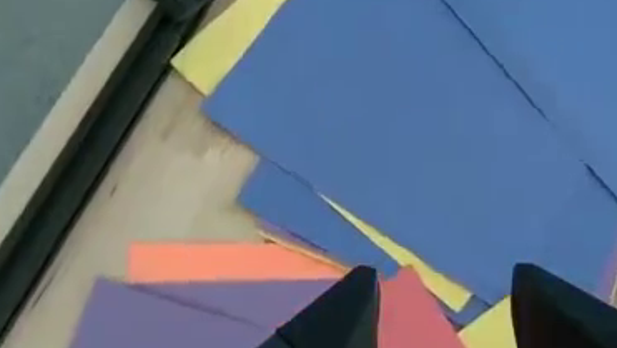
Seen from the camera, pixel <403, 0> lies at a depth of 362 mm.
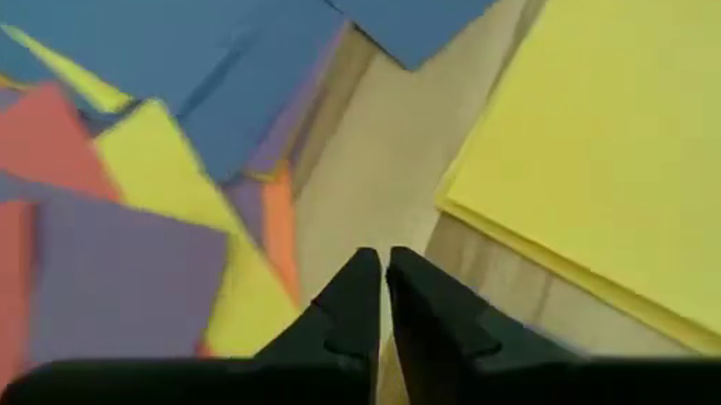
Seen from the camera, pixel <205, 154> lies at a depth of 237 mm.
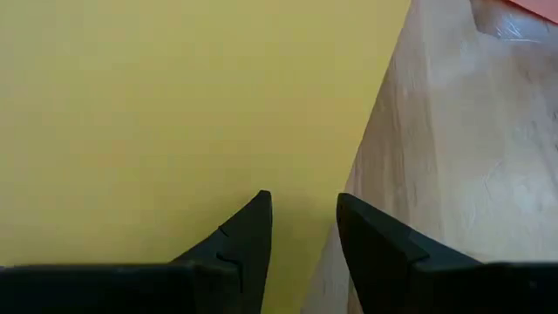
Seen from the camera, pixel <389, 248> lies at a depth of 66 mm.
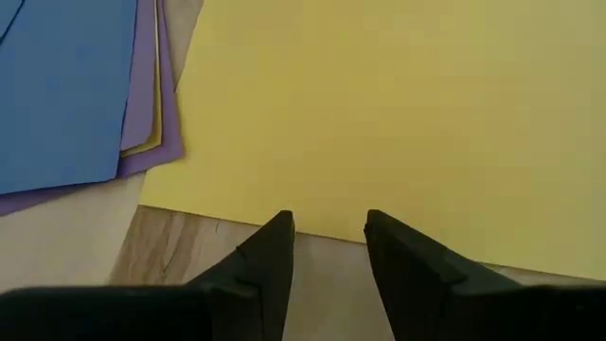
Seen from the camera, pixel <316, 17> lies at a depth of 159 mm.
